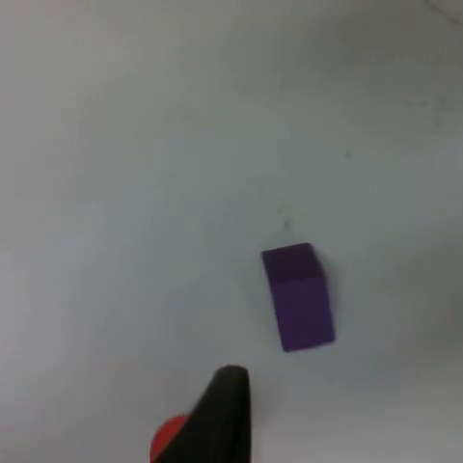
Give me a length estimate for the block at <294, 272>. (in cm) Number only.
5.9
